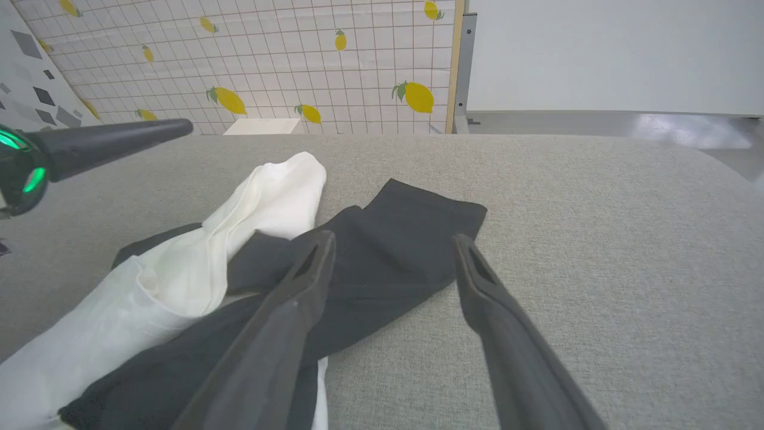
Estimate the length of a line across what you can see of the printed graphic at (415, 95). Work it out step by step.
True size: about 11.0 cm
Edge pixels: (397, 84), (432, 106)
Size in the image = sqrt((432 - 397)^2 + (106 - 84)^2) = 41 px
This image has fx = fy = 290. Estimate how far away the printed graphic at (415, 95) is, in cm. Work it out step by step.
Depth = focal length * true size / size in the image = 290 * 11.0 / 41 = 77.8 cm
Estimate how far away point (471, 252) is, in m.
0.099
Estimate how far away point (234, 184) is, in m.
0.314
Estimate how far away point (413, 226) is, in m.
0.255
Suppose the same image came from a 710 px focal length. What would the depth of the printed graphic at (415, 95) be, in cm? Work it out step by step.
Depth = focal length * true size / size in the image = 710 * 11.0 / 41 = 190.5 cm
